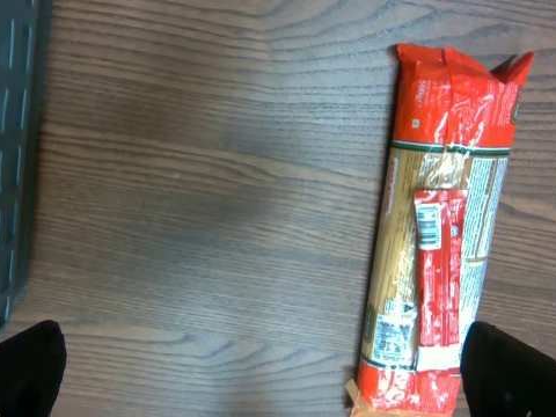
**The spot at (60,377) and the spot at (513,131): which is further from the camera?**
That's the spot at (513,131).

**Distance, the spot at (468,118) to the spot at (108,323) in meters?**
Approximately 0.323 meters.

**Measured from the camera, is the spot at (108,323) farther than the spot at (468,118)? Reply YES or NO.**
YES

**Find the distance between the spot at (158,21) and the camera. [meters]**
The camera is 0.257 meters from the spot at (158,21).

**need distance the spot at (513,131) to the spot at (154,253)
[meters]**
0.296 meters or so.

**Does the gap between the lens and the spot at (154,253) exceed 0.45 meters? Reply YES or NO.**
NO

